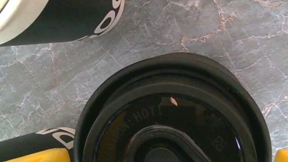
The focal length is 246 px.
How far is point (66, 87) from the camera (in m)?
0.197
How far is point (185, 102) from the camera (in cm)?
10.1
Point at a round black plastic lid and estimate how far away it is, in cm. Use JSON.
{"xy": [172, 161], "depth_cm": 9.5}
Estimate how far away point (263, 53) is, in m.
0.168
